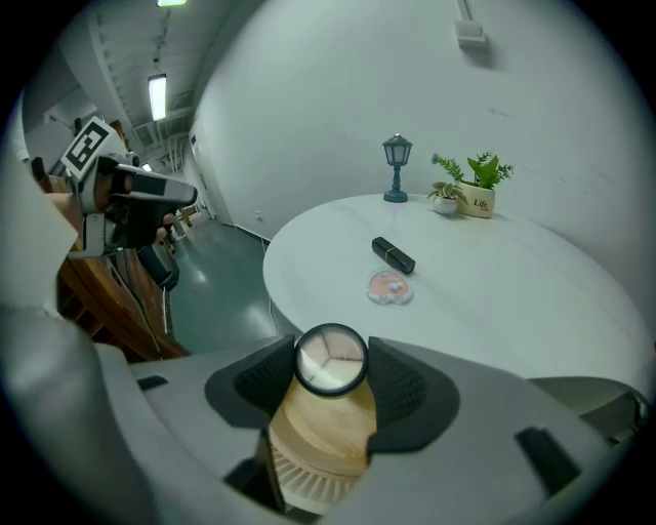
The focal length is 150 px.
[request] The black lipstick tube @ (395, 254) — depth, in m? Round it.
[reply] Its depth is about 0.20 m.
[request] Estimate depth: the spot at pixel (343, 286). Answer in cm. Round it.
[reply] Approximately 19 cm.
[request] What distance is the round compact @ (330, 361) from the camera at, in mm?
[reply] Close to 91 mm.
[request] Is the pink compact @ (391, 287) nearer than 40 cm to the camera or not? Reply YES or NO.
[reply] YES.
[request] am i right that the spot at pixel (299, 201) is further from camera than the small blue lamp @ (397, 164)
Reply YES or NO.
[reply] YES.
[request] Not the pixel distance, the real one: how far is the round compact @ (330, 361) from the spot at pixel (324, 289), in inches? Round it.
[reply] Roughly 4 in.
